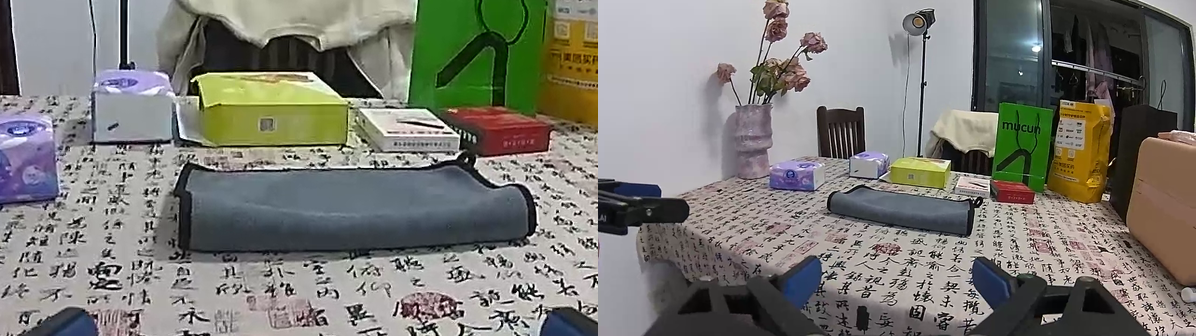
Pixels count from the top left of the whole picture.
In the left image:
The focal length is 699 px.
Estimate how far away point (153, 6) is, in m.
2.104
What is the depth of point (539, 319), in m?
0.439
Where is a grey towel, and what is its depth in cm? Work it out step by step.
Pixel: (353, 208)
Edges: (176, 212), (532, 198)
Span in the image = √((532 - 176)² + (212 - 198)²) = 356 px
Real span ≈ 28.8 cm
Depth = focal length · real span / span in the image = 699 · 28.8 / 356 = 56.5 cm
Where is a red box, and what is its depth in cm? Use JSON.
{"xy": [498, 130], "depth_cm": 81.2}
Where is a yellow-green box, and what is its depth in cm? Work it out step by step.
Pixel: (267, 108)
Edges: (197, 109), (348, 109)
Span in the image = 348 - 197 = 151 px
Real span ≈ 17.5 cm
Depth = focal length · real span / span in the image = 699 · 17.5 / 151 = 81.0 cm
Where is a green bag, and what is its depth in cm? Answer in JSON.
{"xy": [479, 33], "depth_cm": 94.8}
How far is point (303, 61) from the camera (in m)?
1.788
